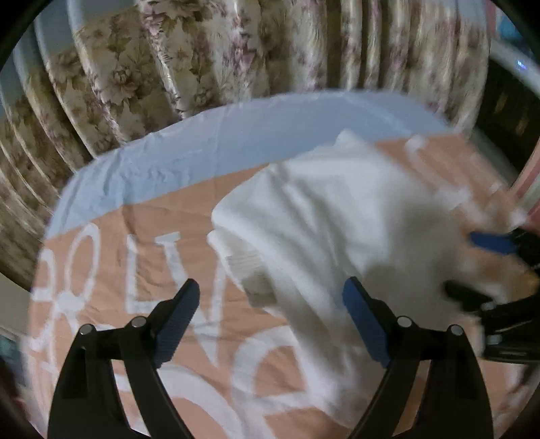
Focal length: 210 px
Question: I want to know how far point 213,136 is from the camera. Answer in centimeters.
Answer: Maybe 34.7 cm.

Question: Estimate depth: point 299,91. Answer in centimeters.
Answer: That's 59.7 cm.

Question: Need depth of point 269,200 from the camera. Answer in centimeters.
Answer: Close to 17.2 cm.

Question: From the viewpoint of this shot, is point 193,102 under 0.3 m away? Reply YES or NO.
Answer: NO.

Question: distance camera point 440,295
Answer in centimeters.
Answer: Approximately 11.9 cm.

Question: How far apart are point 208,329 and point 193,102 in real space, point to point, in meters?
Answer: Roughly 0.653 m in a straight line.

